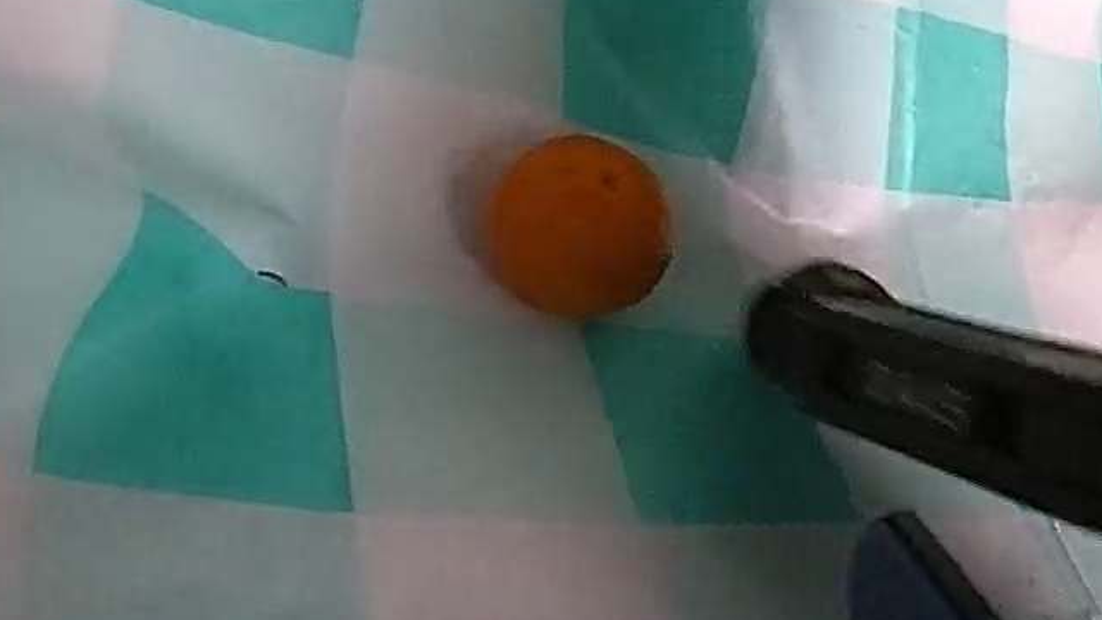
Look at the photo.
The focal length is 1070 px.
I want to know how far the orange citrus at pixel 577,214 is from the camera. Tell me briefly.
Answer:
Estimated at 8.8 inches.
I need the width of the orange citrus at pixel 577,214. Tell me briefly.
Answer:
Something like 1.6 inches.
